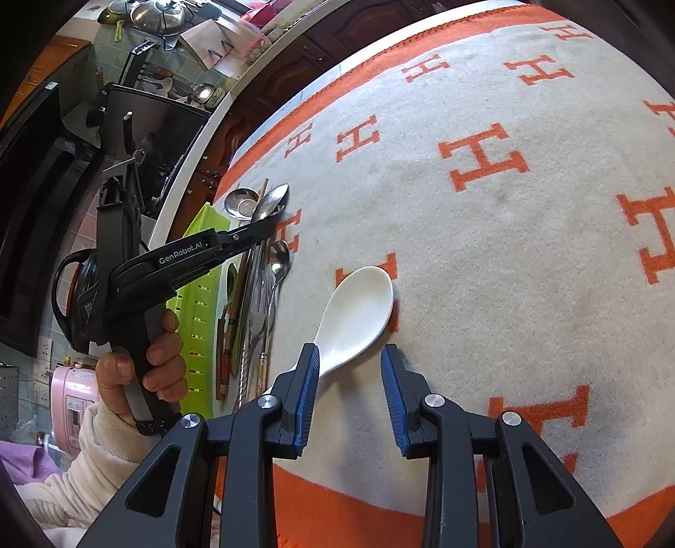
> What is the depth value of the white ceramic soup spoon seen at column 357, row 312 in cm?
Approximately 14.4 centimetres
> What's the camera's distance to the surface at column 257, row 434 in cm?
Approximately 6.2 centimetres
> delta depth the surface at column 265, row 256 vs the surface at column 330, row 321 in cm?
Approximately 8.2 centimetres
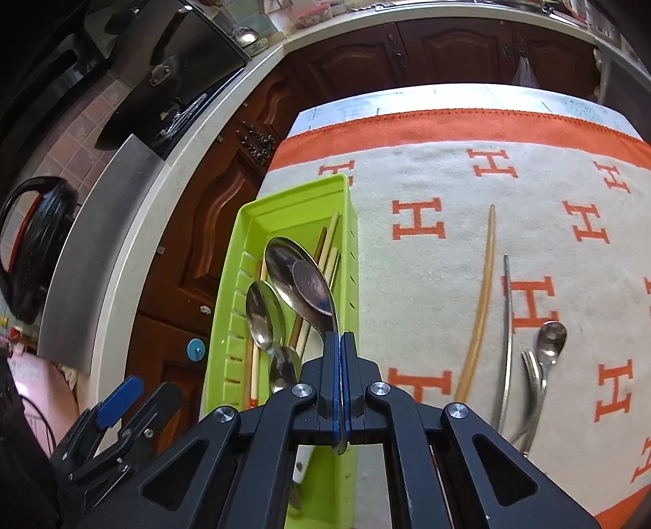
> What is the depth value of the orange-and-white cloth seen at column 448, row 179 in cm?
Approximately 21.2 centimetres
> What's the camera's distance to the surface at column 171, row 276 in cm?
Approximately 31.2 centimetres
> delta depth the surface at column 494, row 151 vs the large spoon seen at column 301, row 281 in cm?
Approximately 6.2 centimetres
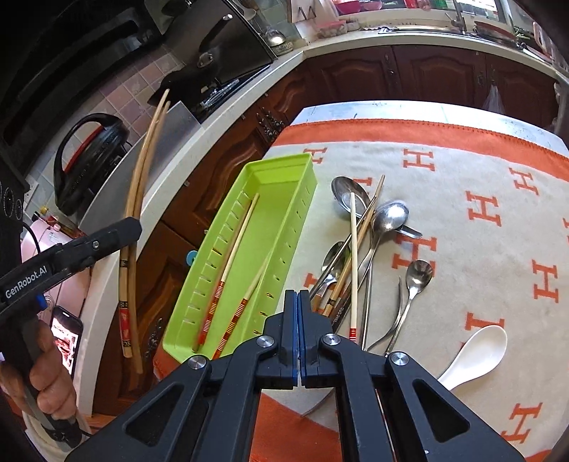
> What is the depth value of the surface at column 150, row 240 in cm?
Approximately 35.8 centimetres
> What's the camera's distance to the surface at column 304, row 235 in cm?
Approximately 27.2 centimetres
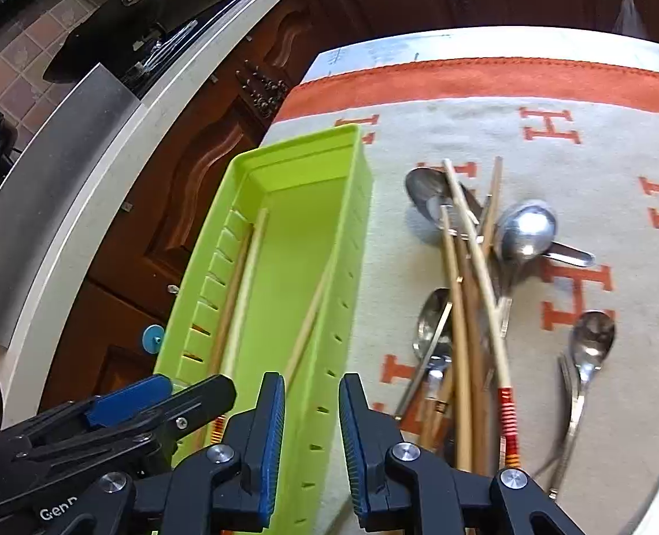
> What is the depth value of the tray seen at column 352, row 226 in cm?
Approximately 21.6 centimetres
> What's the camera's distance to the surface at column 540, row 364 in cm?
Approximately 15.8 centimetres
